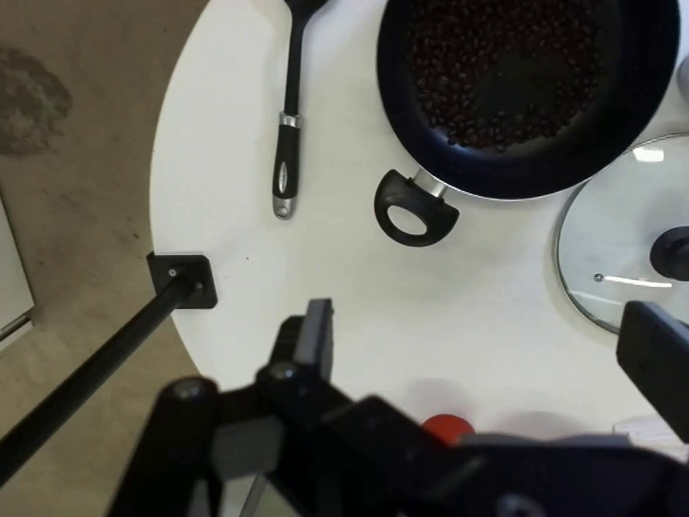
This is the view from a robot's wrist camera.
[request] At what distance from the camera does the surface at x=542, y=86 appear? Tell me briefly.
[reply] About 542 mm.
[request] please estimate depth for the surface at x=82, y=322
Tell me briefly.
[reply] Its depth is about 1893 mm.
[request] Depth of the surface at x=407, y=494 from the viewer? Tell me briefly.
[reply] It's 78 mm away.
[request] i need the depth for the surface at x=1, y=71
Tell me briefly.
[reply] Roughly 1544 mm from the viewpoint.
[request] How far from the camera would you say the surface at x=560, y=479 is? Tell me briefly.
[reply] I'd say 87 mm.
